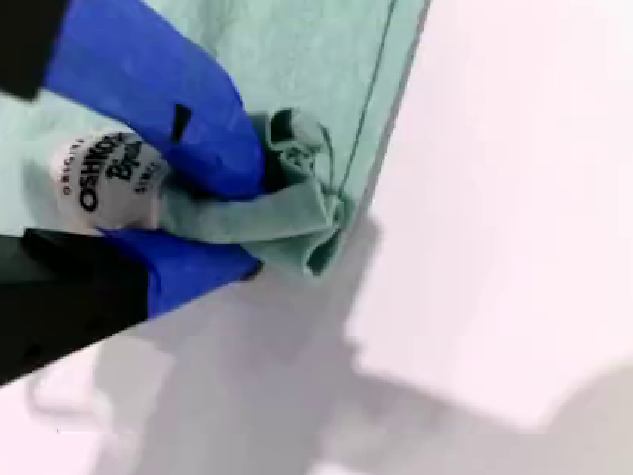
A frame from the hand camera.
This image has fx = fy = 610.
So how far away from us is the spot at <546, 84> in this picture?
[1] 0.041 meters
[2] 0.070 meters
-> [2] 0.070 meters
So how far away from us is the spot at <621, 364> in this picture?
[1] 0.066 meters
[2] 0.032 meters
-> [1] 0.066 meters
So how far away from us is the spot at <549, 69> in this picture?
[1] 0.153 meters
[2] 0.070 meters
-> [2] 0.070 meters
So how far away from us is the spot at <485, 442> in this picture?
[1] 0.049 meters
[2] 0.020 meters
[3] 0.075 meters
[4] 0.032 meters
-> [3] 0.075 meters
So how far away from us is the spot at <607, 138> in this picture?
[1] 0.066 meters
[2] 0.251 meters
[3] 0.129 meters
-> [1] 0.066 meters
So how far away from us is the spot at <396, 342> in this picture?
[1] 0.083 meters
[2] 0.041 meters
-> [1] 0.083 meters
